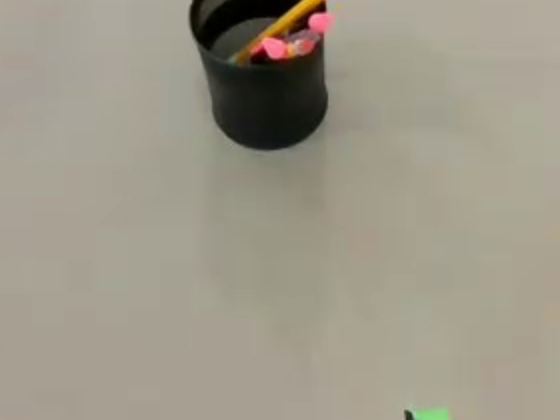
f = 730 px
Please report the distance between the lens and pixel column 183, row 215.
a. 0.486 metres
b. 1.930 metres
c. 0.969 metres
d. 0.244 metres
a

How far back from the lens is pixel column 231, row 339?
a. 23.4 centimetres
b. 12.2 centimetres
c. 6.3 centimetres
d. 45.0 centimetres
d

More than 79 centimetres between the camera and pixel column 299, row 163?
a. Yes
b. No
b

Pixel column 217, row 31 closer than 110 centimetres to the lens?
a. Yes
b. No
a

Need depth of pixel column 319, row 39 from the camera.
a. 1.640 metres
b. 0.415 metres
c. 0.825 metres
b

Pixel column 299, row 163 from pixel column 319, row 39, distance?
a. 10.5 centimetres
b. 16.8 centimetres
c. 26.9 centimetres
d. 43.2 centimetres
a

